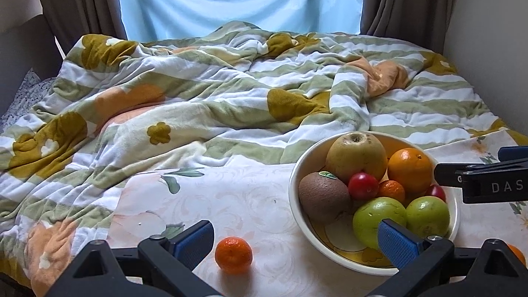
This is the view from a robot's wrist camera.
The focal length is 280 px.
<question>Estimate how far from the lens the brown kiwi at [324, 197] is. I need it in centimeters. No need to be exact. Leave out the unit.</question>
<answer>28</answer>
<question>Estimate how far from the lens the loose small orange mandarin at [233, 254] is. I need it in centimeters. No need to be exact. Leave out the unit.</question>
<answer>24</answer>
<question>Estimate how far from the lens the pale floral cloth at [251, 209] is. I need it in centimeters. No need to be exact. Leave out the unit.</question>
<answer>32</answer>
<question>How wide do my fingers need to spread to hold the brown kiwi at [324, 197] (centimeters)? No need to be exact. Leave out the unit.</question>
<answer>5</answer>
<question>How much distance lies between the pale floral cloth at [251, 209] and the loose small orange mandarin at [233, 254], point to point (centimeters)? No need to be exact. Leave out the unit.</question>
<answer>8</answer>
